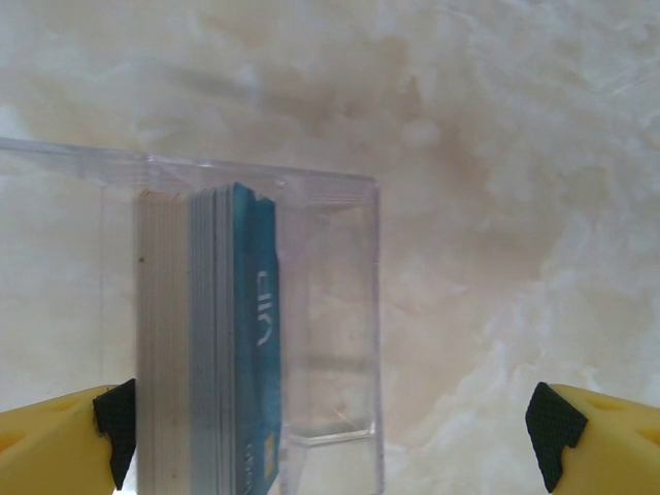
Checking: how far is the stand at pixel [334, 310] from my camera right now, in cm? 17.2
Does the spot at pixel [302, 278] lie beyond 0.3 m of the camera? No
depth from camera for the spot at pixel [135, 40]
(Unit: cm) 15.3
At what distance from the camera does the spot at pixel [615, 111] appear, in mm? 227
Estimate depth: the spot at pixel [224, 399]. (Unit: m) 0.092
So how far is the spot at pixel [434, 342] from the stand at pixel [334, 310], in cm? 5.1
